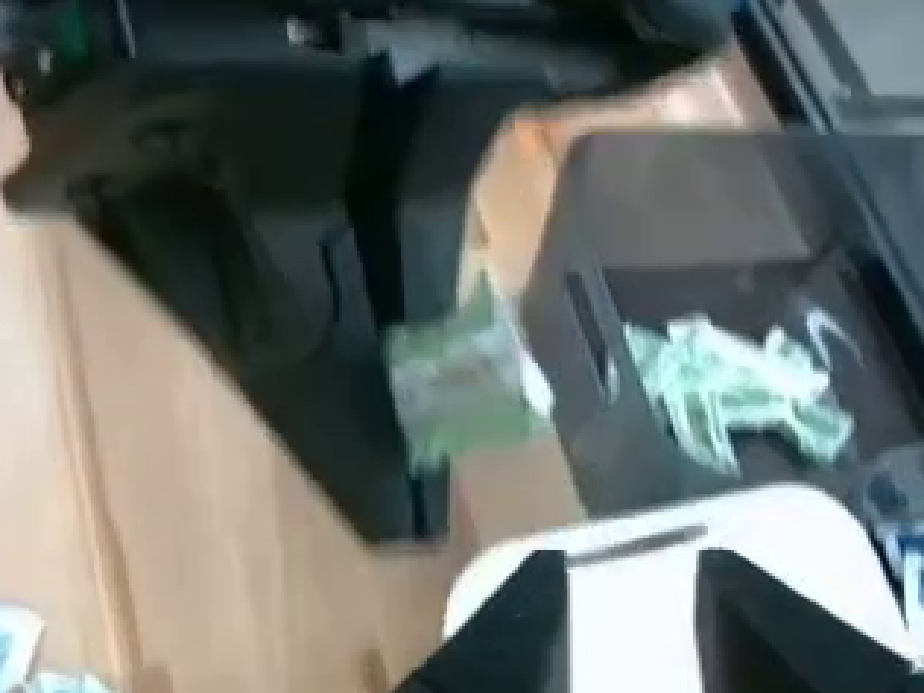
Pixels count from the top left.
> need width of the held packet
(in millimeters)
23
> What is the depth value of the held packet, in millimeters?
153
